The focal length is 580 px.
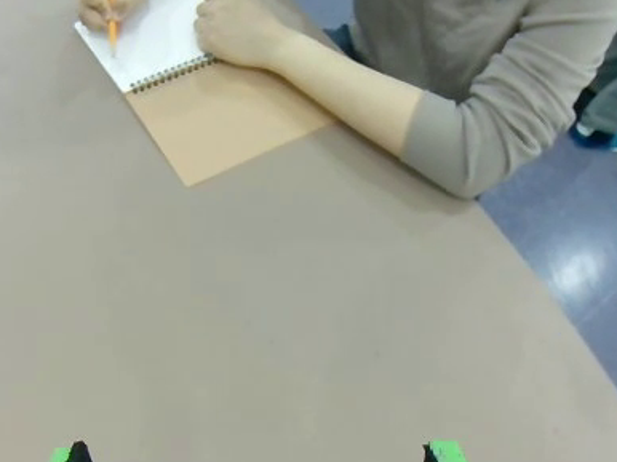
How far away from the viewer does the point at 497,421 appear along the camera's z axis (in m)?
0.493

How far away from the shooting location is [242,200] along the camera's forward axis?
1.828ft

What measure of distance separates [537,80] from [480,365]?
28.9 cm

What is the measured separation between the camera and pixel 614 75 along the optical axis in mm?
1853

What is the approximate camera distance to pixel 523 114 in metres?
0.547

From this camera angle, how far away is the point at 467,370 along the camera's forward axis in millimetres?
513

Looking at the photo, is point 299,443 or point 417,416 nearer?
point 299,443

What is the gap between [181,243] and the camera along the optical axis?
0.522 m

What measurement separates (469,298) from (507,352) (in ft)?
0.213

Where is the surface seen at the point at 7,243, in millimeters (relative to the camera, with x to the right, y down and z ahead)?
(-278, 7, 490)

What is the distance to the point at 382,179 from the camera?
1.974ft

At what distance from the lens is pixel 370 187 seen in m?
0.594

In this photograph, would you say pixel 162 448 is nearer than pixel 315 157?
Yes

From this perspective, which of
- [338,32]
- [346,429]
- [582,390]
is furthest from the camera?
[338,32]

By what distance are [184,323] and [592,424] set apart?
0.406 metres

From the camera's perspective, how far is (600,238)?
1.833m

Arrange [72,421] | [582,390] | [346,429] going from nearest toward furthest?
[72,421] → [346,429] → [582,390]

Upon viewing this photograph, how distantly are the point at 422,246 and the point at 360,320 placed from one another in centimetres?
10.6

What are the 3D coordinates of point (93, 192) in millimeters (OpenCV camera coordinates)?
(-205, -40, 532)

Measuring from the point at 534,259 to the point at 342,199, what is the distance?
1.332 m

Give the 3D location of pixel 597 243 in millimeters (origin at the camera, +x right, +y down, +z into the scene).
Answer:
(983, 23, 1819)

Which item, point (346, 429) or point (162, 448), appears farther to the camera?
point (346, 429)

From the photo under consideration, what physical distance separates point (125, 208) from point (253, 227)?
0.122 metres
